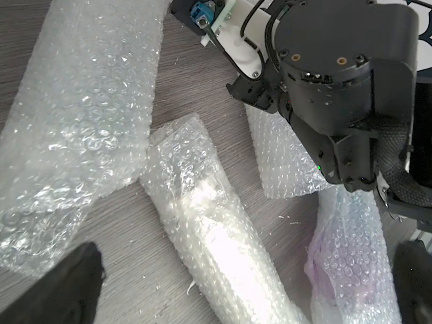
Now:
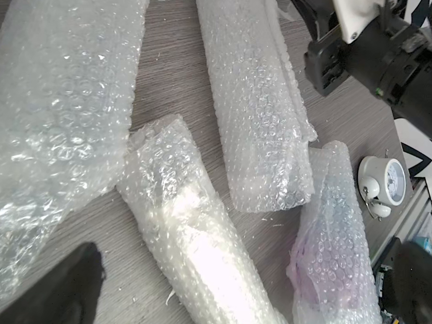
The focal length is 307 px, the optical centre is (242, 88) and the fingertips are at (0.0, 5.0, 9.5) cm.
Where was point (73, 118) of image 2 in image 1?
[100, 113]
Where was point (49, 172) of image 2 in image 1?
[80, 160]
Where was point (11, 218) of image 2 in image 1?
[49, 198]
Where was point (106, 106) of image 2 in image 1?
[128, 102]
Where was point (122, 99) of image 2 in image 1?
[143, 97]
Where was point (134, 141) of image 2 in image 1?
[155, 138]
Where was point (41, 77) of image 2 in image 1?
[73, 77]
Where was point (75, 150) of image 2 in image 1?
[102, 141]
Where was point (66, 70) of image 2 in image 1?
[94, 71]
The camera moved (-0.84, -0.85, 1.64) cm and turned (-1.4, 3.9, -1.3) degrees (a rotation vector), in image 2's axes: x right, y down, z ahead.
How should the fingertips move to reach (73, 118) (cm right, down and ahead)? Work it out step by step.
Same point in image 1: (100, 113)
Lens distortion: small
Corrected for the turn = (100, 113) rotated by (1.4, -3.9, 1.3) degrees = (74, 103)
Parallax in y = 103 - 118 = -15 px
Pixels from centre = 103 - 88 = 15 px
Depth = (focal length × move down - pixels from centre × move ahead) / parallax = (307 × (-0.85) - 15 × 1.64) / (-15) = (-260.95 - 24.6) / (-15) = -285.55 / (-15) = 19.0 cm
Right of the camera = (x - centre x) × depth / focal length = (73 - 242) × 19.0 / 307 = -10.5 cm
Down from the camera = (y - centre y) × depth / focal length = (118 - 88) × 19.0 / 307 = 1.9 cm
From the fingertips = (right, down, depth) - fingertips = (-10.5, 1.9, 19.0) - (0.0, 5.0, 9.5) = (-10.5, -3.1, 9.5) cm
Between the fingers? no
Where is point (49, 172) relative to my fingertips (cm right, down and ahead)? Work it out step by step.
Same point in image 1: (80, 160)
Lens distortion: small
Corrected for the turn = (80, 160) rotated by (1.4, -3.9, 1.3) degrees = (52, 151)
Parallax in y = 151 - 172 = -21 px
Pixels from centre = 151 - 88 = 63 px
Depth = (focal length × move down - pixels from centre × move ahead) / parallax = (307 × (-0.85) - 63 × 1.64) / (-21) = (-260.95 - 103.32) / (-21) = -364.27 / (-21) = 17.3 cm
Right of the camera ≈ -11.0 cm
Down from the camera ≈ 4.5 cm
From the fingertips = (right, down, depth) - fingertips = (-11.0, 4.5, 17.3) - (0.0, 5.0, 9.5) = (-11.0, -0.5, 7.8) cm
Between the fingers? no
